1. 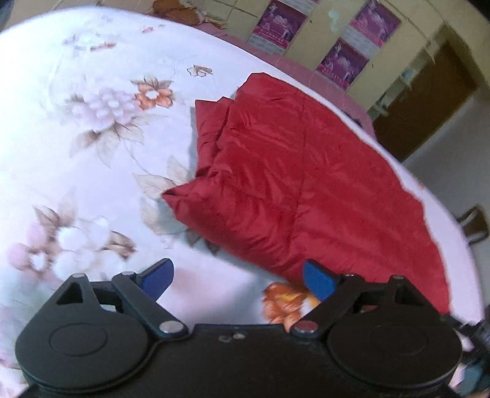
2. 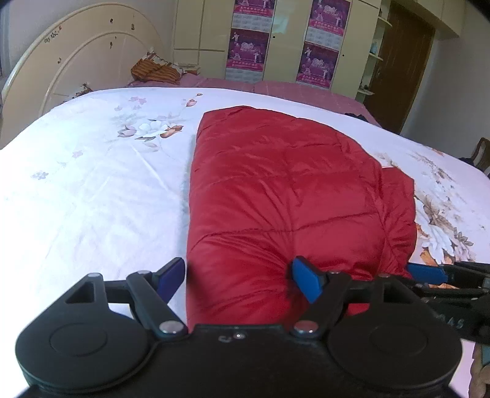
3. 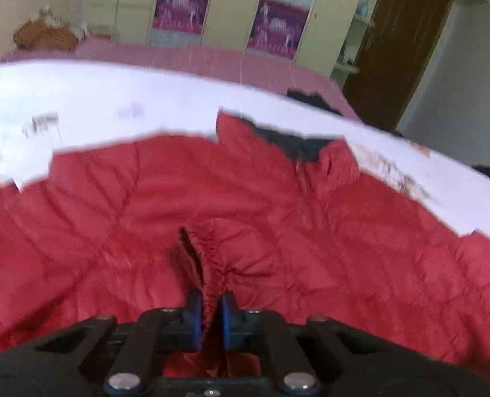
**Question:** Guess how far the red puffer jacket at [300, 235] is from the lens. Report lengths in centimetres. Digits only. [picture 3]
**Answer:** 22.1

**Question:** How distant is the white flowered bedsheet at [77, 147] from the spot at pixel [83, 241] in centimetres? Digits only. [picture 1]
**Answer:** 9.1

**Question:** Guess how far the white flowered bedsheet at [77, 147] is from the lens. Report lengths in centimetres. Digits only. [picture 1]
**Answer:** 16.0

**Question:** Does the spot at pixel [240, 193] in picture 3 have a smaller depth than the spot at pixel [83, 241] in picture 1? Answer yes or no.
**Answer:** No.

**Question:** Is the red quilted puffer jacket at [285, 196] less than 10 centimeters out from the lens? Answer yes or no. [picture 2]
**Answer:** No.

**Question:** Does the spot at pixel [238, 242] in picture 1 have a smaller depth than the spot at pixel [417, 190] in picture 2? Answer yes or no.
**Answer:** Yes.

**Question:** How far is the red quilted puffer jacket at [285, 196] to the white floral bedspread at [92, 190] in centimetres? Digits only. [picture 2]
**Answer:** 21.7

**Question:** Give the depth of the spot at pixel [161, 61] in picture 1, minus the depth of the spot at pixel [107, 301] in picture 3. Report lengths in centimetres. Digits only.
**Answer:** 14.9

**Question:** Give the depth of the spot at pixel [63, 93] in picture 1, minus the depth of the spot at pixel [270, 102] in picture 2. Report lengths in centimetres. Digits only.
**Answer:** -32.7

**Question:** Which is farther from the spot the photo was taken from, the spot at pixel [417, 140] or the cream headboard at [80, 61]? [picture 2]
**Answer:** spot at pixel [417, 140]

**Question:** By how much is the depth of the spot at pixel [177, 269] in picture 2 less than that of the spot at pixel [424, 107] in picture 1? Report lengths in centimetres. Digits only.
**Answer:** 187.4

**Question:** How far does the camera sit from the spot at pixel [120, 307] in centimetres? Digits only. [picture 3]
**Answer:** 14.3

